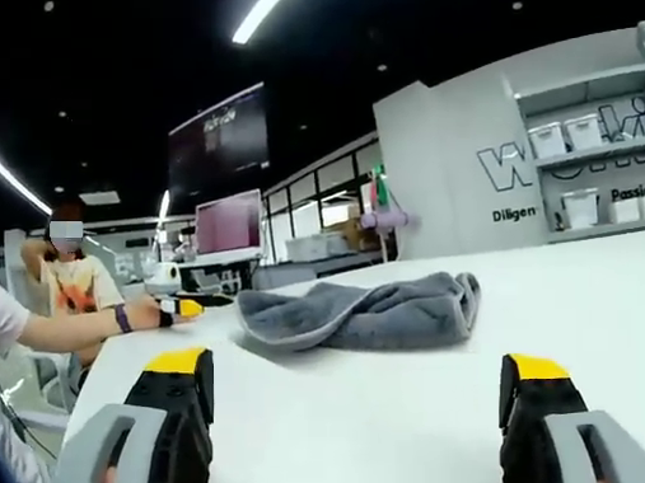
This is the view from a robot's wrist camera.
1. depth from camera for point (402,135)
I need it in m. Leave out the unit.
2.848
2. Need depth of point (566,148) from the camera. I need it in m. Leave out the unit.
1.302
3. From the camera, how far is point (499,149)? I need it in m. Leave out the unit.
2.174
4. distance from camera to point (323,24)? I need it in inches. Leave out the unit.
71.1
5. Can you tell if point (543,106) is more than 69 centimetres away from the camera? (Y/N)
Y
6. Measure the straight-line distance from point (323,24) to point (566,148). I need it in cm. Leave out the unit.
227.2
